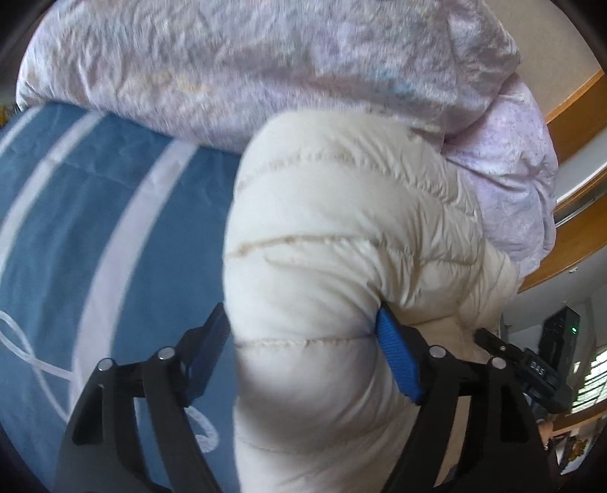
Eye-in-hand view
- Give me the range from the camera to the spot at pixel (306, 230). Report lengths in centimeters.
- ~10.4 centimetres
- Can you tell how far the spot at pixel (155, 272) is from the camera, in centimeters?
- ~14.6 centimetres
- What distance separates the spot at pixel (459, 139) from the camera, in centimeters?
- ~27.4 centimetres
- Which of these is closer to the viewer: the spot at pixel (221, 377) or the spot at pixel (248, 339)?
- the spot at pixel (248, 339)
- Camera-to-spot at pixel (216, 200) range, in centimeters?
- ~19.6 centimetres
